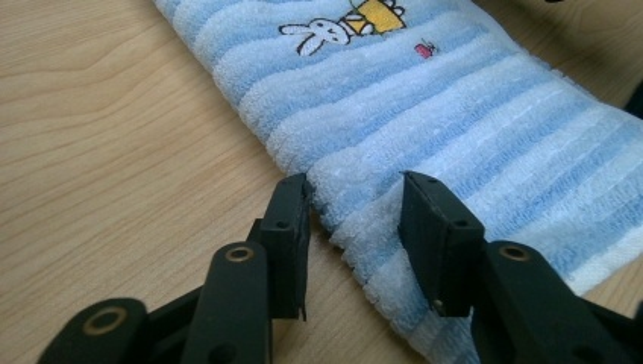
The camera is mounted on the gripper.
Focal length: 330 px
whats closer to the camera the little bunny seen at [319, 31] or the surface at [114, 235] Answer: The surface at [114, 235].
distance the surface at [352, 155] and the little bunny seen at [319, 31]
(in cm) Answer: 6.0 cm.
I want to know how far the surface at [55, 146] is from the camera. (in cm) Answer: 11.8 cm.
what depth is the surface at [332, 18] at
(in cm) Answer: 14.2 cm.
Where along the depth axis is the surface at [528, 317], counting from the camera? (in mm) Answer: 52 mm.
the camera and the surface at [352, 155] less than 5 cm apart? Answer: No.
